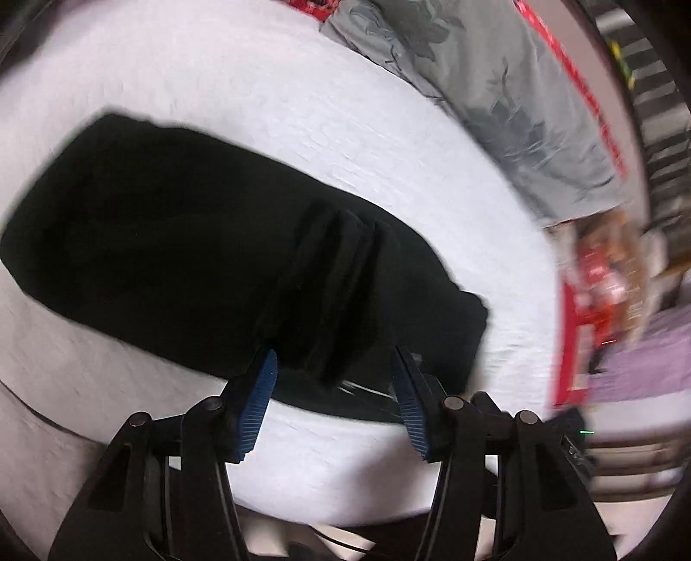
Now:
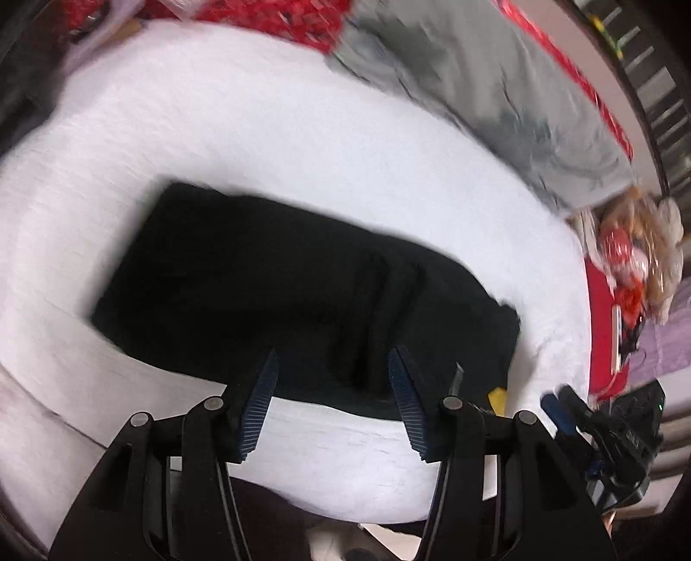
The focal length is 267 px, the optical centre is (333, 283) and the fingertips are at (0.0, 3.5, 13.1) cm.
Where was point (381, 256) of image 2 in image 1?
[335, 209]
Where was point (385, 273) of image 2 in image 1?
[336, 228]
